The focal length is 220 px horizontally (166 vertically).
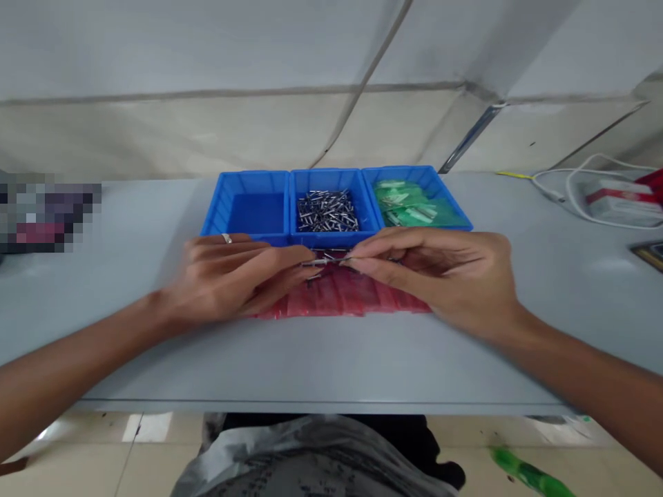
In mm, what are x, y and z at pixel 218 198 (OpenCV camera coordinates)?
(-145, -86, 259)

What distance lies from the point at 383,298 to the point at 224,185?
0.273 m

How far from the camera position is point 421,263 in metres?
0.196

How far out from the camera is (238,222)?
313 millimetres

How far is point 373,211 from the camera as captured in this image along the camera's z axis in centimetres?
26.6

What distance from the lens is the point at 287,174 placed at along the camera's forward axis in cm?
29.1

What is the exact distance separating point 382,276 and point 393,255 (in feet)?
0.189

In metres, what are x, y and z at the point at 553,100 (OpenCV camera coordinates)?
(0.274, -0.247, 0.319)

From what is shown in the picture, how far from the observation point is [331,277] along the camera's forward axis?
9.65 inches

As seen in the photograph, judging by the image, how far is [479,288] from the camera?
14.6 cm

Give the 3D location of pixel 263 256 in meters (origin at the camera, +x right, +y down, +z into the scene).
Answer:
(-0.040, 0.006, 0.122)

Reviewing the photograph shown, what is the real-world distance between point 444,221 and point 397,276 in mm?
164

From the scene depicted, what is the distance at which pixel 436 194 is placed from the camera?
307mm

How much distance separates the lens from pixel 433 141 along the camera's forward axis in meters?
0.425

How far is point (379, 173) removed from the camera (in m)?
0.319

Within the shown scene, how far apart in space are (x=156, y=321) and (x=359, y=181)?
301 millimetres
